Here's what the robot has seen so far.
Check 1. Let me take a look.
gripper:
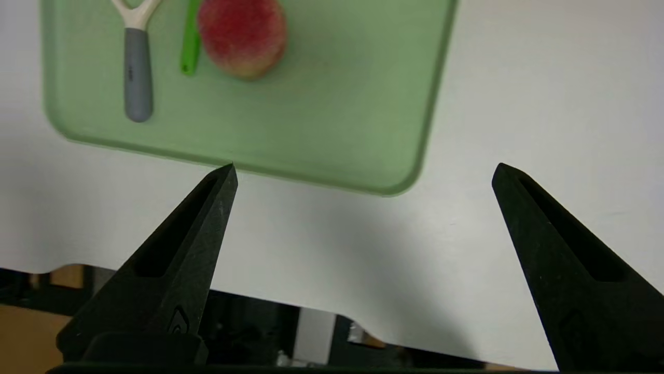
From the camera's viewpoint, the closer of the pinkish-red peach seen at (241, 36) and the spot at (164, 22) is the pinkish-red peach seen at (241, 36).
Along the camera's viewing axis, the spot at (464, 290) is 359 millimetres out.
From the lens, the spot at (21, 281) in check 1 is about 390 millimetres away.
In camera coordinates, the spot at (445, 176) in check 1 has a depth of 339 millimetres.
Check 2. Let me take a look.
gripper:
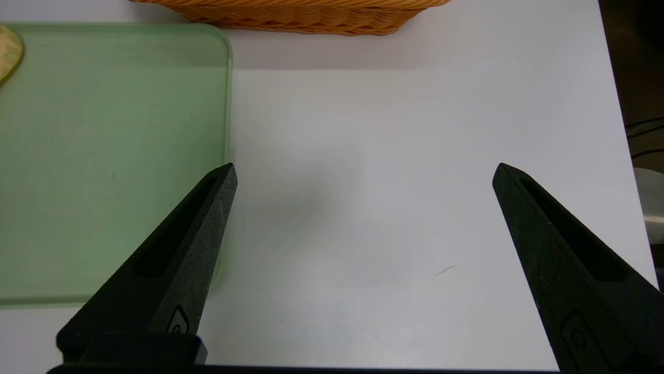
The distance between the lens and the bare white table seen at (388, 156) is 334 millimetres.
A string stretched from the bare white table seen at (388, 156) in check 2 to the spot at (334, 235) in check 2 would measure 95 millimetres.
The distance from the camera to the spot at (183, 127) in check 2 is 329 millimetres.
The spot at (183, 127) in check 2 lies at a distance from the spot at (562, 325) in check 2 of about 335 millimetres.
